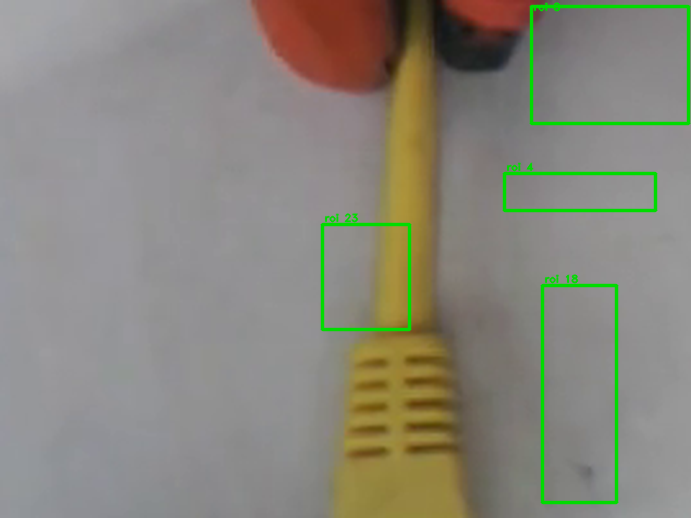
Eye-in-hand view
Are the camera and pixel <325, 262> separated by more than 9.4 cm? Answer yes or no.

Yes

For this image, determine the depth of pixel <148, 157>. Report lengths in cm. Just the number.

13.8

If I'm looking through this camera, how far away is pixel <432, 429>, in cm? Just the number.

10.7

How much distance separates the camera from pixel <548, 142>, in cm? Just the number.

12.6

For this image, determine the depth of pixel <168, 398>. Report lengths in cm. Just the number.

13.0

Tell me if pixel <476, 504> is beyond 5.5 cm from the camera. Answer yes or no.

Yes

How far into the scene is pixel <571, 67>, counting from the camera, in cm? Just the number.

12.7

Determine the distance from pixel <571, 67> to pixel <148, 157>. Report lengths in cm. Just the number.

4.6

